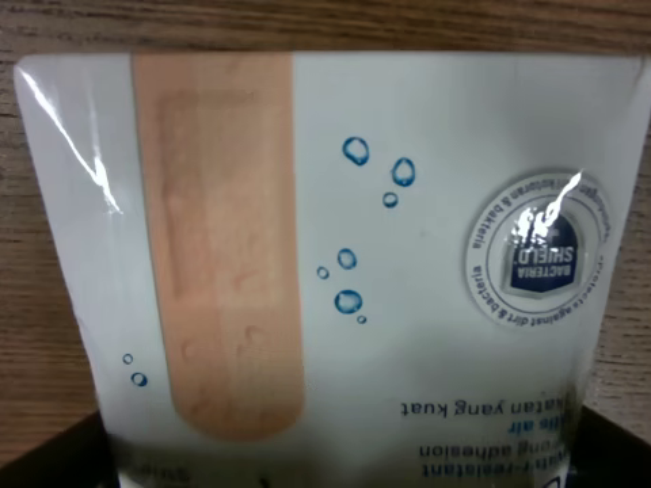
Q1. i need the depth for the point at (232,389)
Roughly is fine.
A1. 7 centimeters

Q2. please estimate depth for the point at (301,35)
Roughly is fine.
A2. 9 centimeters

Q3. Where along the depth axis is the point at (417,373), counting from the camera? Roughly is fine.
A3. 6 centimeters

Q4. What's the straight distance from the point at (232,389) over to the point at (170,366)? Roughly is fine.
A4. 1 centimeter

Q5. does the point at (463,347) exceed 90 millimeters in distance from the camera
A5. no

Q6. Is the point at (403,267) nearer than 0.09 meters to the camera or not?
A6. yes

